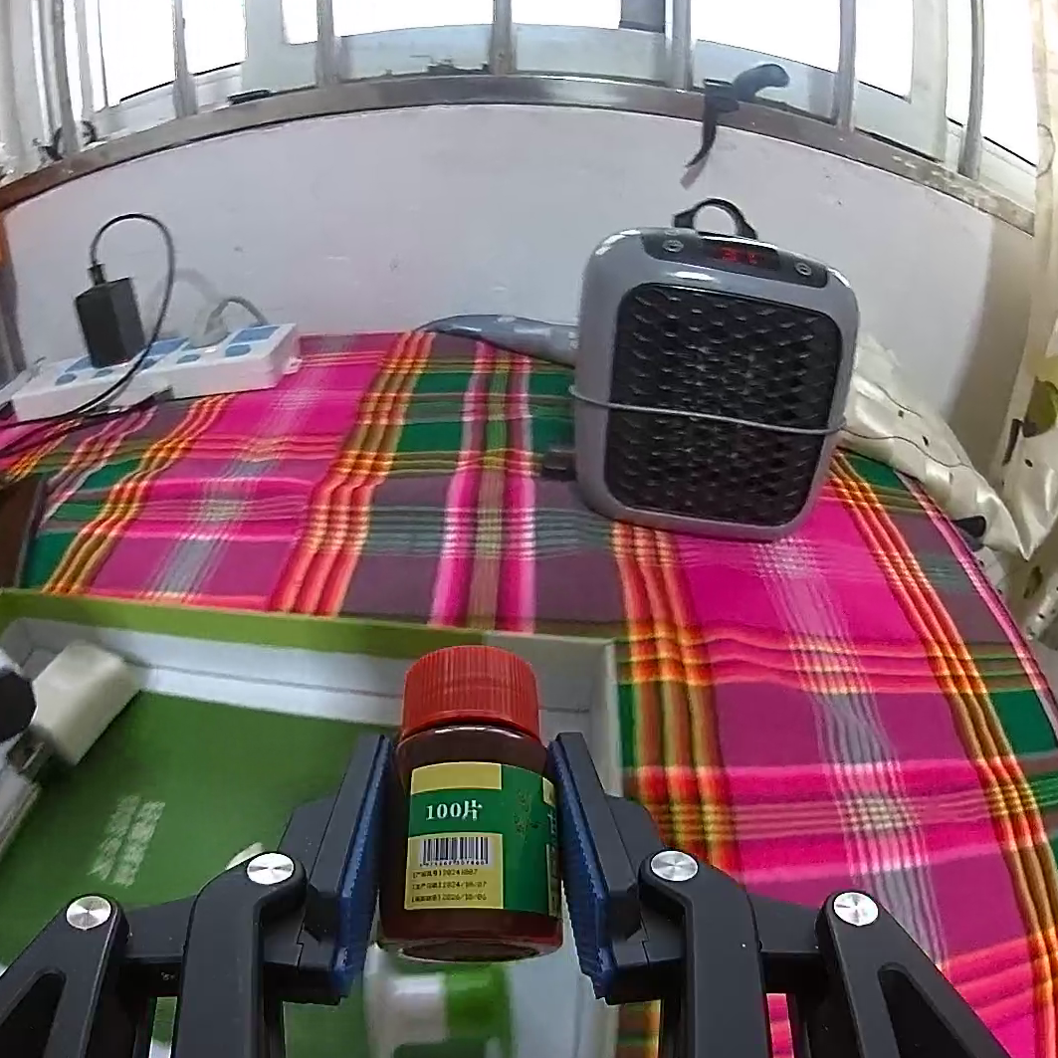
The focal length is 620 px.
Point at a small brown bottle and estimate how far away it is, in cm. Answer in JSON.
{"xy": [470, 888], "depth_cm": 8.4}
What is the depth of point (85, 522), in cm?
28.7
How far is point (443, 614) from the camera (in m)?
0.24
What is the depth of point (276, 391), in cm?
39.8
